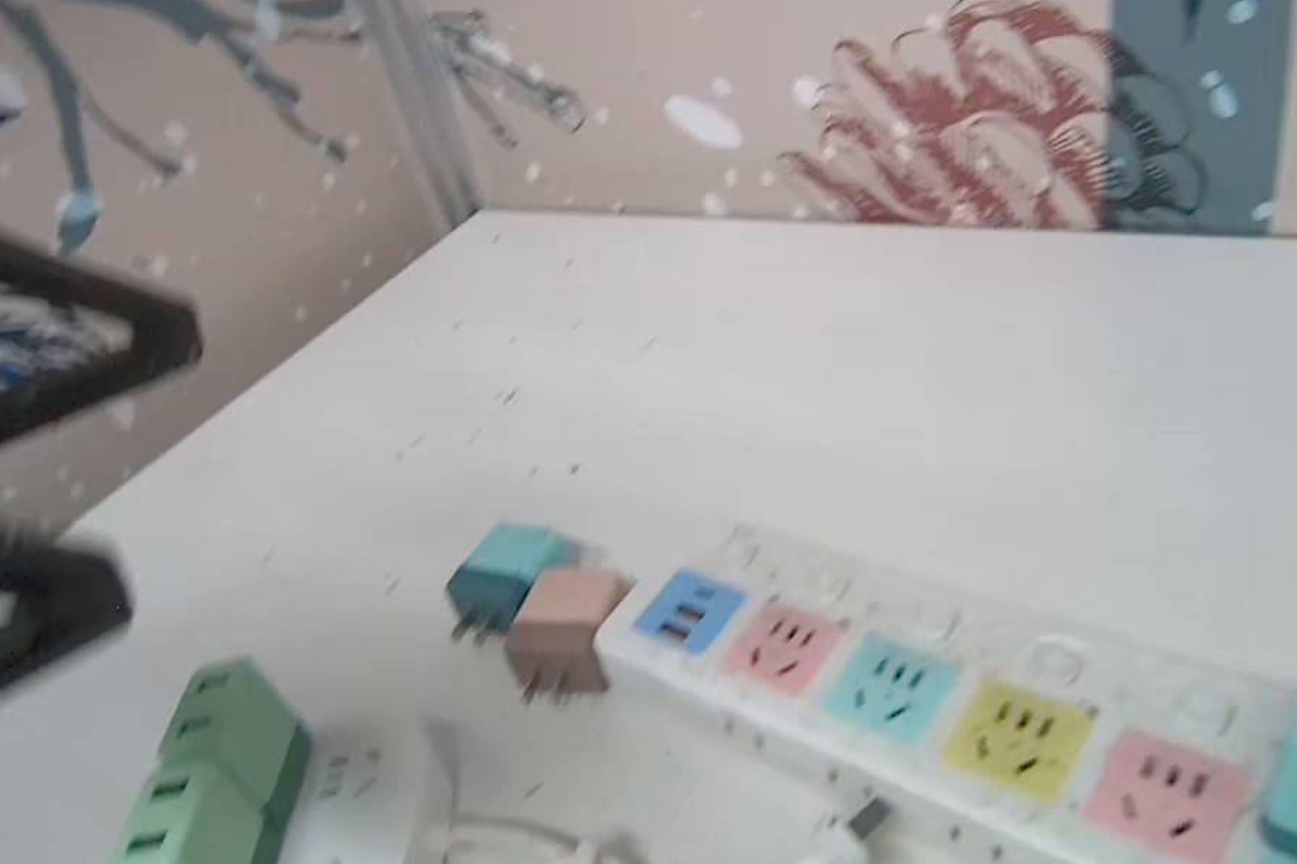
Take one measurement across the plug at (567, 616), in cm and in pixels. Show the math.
Actual size ≈ 5.0 cm
Endpoints: (550, 693), (578, 568)
Apparent size = √((578 − 550)² + (693 − 568)²) = 128 px
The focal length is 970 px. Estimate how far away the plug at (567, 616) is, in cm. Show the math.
Depth = focal length × actual size / apparent size = 970 × 5.0 / 128 = 37.9 cm
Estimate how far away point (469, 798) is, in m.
0.376
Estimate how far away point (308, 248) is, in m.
0.806
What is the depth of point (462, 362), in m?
0.644
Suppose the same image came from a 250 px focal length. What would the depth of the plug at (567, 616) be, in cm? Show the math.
Depth = focal length × actual size / apparent size = 250 × 5.0 / 128 = 9.8 cm
